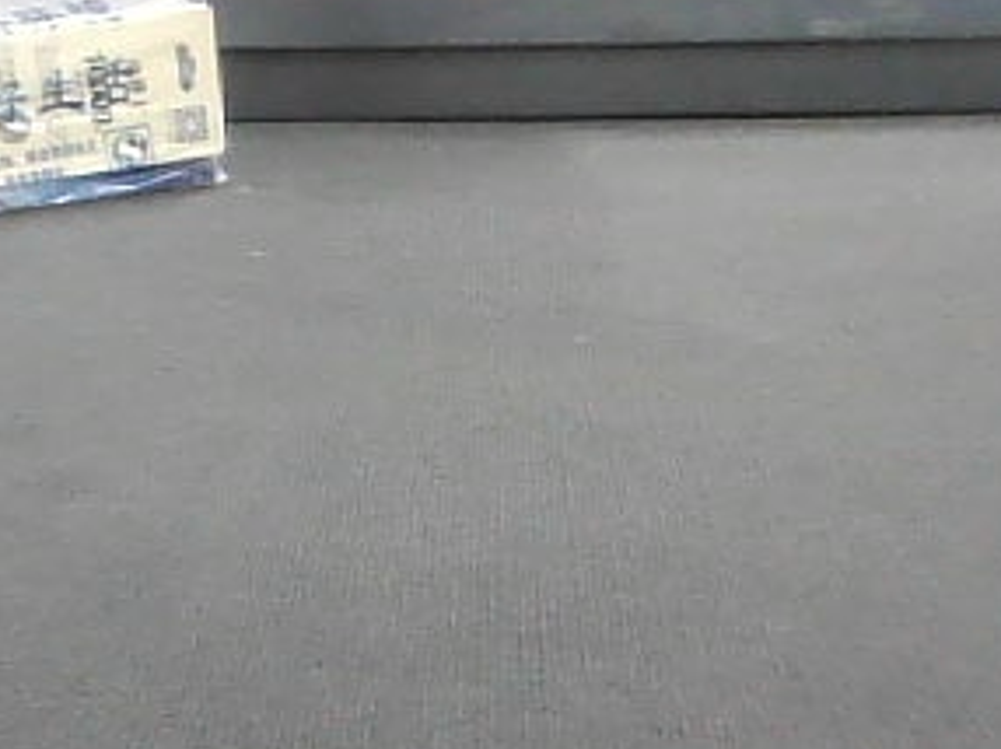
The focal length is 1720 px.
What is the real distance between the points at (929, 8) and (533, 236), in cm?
35.3
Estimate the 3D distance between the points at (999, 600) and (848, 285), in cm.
27.7
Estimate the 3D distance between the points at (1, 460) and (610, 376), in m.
0.207
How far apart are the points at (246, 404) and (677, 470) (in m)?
0.148
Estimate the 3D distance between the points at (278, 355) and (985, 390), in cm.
24.3
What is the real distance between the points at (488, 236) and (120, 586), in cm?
35.9
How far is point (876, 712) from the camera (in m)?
0.377
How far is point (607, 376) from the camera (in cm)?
59.2
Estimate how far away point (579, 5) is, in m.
0.964
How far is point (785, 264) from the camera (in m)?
0.700
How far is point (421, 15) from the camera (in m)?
0.974
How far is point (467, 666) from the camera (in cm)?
39.7
